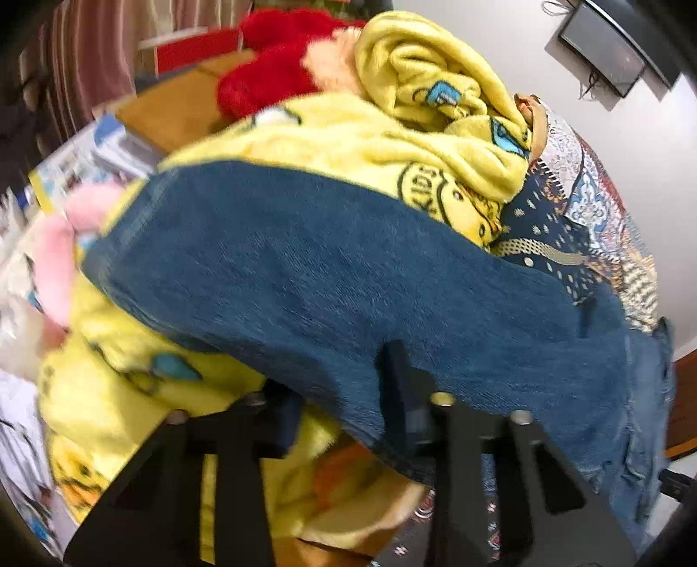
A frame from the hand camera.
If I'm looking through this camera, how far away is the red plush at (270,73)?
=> Approximately 18.9 centimeters.
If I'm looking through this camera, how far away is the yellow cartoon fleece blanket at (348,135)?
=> Approximately 17.7 centimeters.
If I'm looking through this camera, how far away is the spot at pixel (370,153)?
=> Approximately 16.8 centimeters.
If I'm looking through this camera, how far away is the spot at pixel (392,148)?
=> Approximately 17.0 centimeters.
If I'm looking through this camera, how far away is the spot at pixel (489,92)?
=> Approximately 18.3 centimeters.
